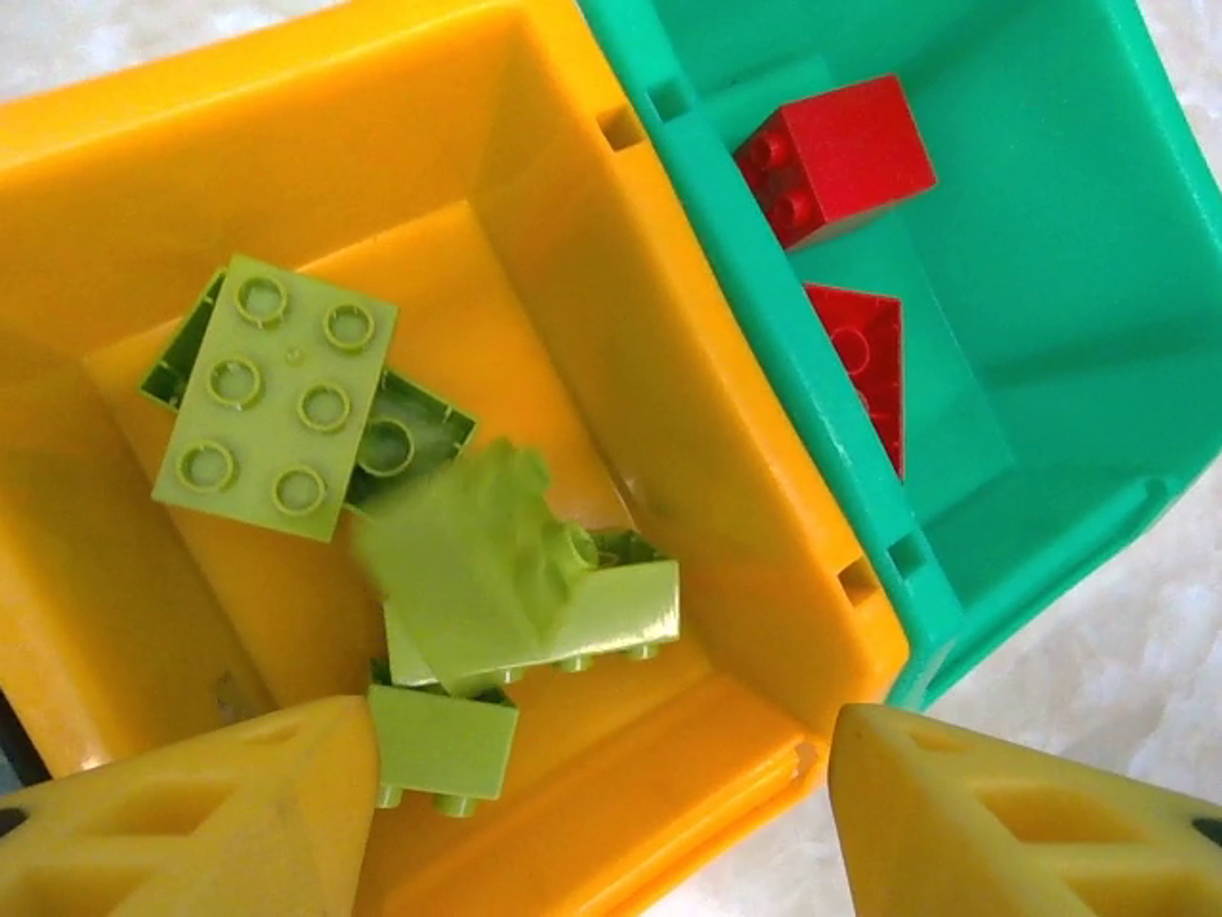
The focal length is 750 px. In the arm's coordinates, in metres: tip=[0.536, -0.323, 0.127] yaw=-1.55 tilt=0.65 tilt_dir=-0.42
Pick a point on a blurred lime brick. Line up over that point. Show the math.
Blurred lime brick: at (468, 554)
Where the gripper would land: (505, 665)
Offset right in the picture ≈ -0.009 m
Offset up in the picture ≈ 0.022 m
Picture right, in the arm's axes = (cos(yaw), sin(yaw)) = (cos(-1.55), sin(-1.55)) = (0.021, -1.000)
Picture up, in the arm's axes = (-sin(yaw), cos(yaw)) = (1.000, 0.021)
Move = offset right × picture right + offset up × picture up = -0.009 × (0.021, -1.000) + 0.022 × (1.000, 0.021) = (0.022, 0.009) m
Target = tip + move = (0.536, -0.323) + (0.022, 0.009) = (0.558, -0.314) m
Distance to move = √(0.022² + 0.009²) = 0.024 m
Already lined up (within 0.02 m)? 0.024 ≥ 0.02, so no
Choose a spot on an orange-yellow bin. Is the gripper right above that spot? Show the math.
Orange-yellow bin: at (711, 383)
Where the gripper would land: (505, 665)
Offset right in the picture ≈ 0.026 m
Offset up in the picture ≈ 0.051 m
Picture right, in the arm's axes = (cos(yaw), sin(yaw)) = (cos(-1.55), sin(-1.55)) = (0.021, -1.000)
Picture up, in the arm's axes = (-sin(yaw), cos(yaw)) = (1.000, 0.021)
Move = offset right × picture right + offset up × picture up = 0.026 × (0.021, -1.000) + 0.051 × (1.000, 0.021) = (0.052, -0.025) m
Target = tip + move = (0.536, -0.323) + (0.052, -0.025) = (0.588, -0.348) m
Distance to move = √(0.052² + (-0.025)²) = 0.058 m
Lined up (within 0.02 m)? 0.058 ≥ 0.02, so no
